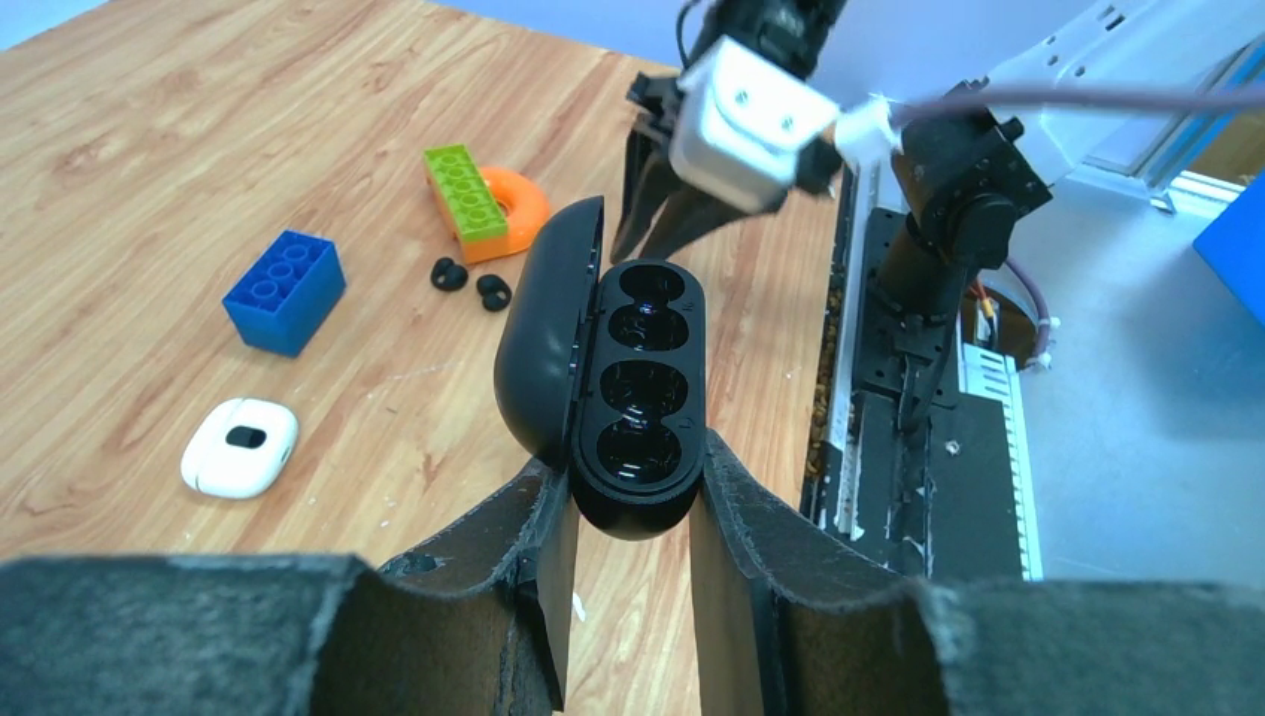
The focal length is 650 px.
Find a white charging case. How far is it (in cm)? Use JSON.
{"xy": [239, 448], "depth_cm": 31.9}
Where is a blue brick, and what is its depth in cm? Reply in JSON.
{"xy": [278, 305], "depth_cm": 36.4}
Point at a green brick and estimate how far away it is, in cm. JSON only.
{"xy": [463, 193], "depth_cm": 44.9}
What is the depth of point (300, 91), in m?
0.554
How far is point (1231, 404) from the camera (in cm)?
47.0
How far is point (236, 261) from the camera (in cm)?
42.6
